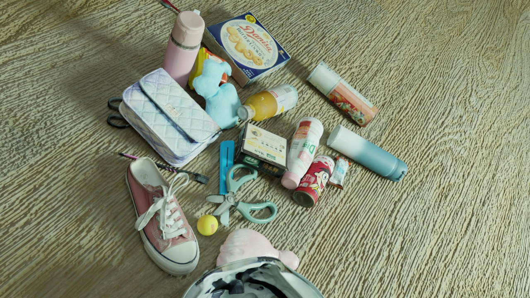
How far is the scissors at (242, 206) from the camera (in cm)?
79.9
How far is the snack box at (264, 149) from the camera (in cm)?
85.2
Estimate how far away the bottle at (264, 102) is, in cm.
92.5
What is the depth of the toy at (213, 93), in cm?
87.0
